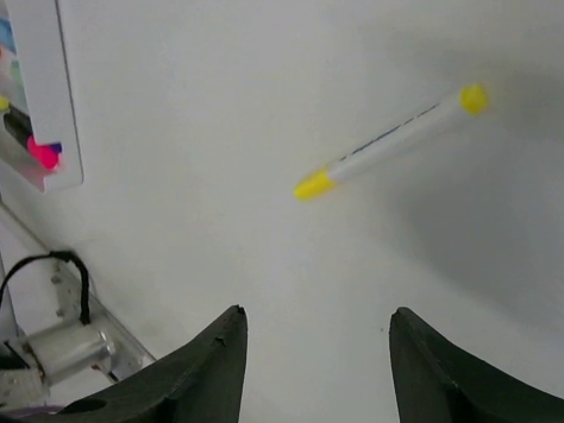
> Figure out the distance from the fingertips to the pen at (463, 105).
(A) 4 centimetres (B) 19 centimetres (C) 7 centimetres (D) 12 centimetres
(D)
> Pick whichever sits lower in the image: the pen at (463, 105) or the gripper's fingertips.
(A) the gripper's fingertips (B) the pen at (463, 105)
(A)
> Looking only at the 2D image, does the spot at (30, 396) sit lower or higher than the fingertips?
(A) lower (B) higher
(A)
